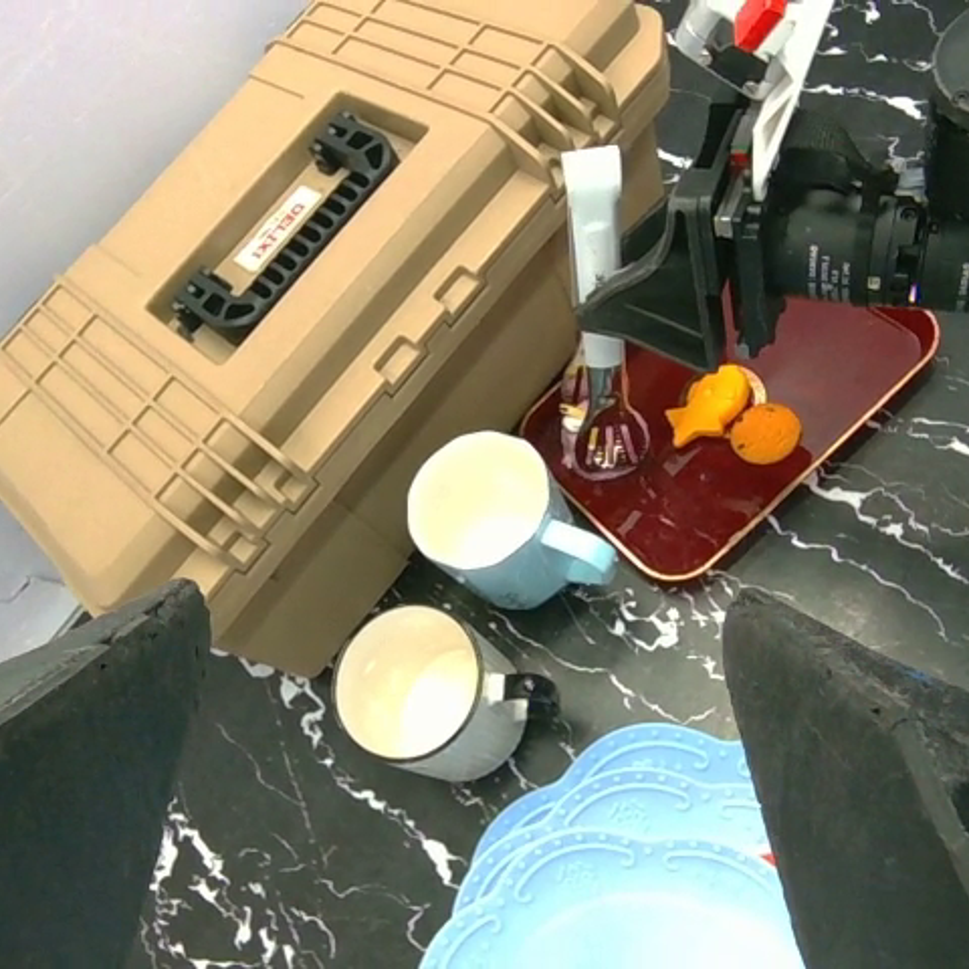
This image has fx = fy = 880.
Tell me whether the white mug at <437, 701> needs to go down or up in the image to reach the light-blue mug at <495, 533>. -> up
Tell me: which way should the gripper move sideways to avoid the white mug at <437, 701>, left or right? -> right
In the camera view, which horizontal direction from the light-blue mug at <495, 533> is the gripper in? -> left
